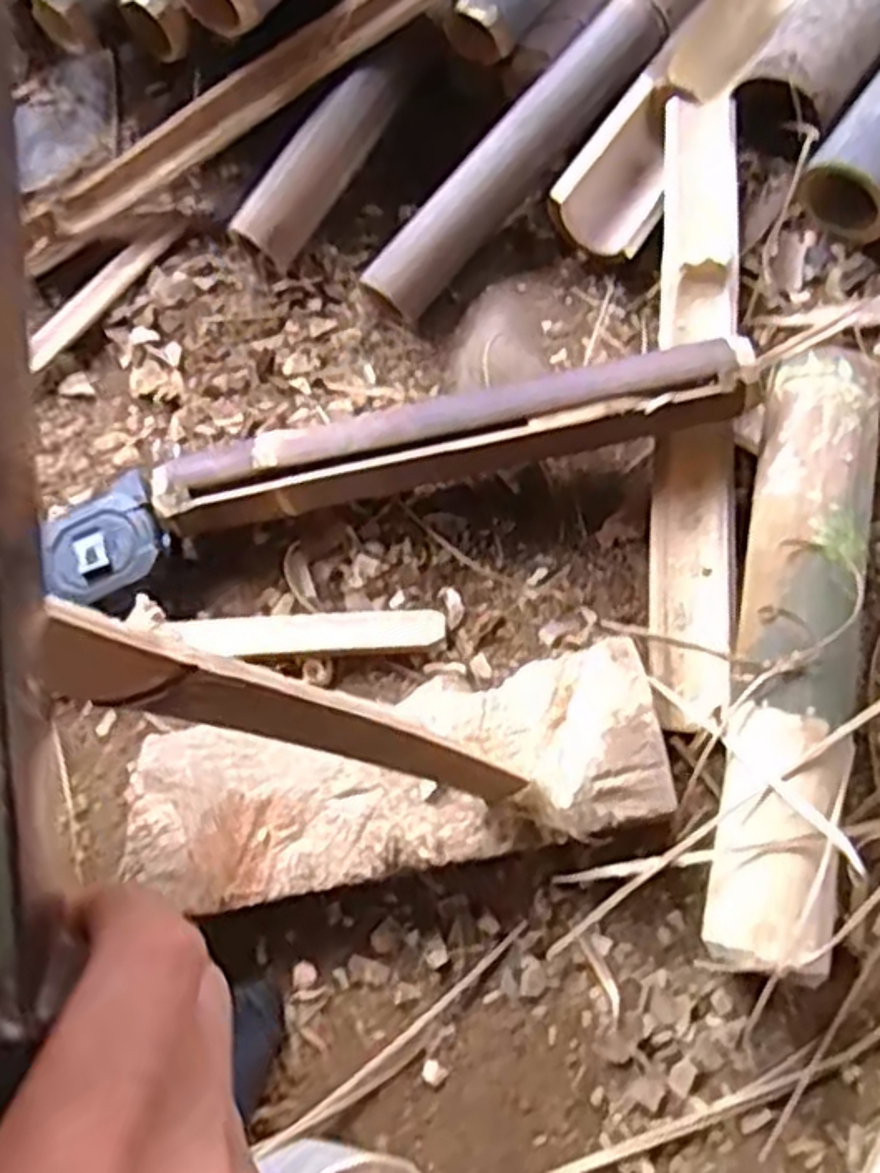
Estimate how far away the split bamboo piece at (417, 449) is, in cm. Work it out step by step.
Opposite edges: (153, 500), (755, 376)
Real span ≈ 39.4 cm
Span in the image = √((755 - 153)² + (500 - 376)²) = 615 px
Focal length ≈ 1000 px
Depth = focal length · real span / span in the image = 1000 · 39.4 / 615 = 64.1 cm
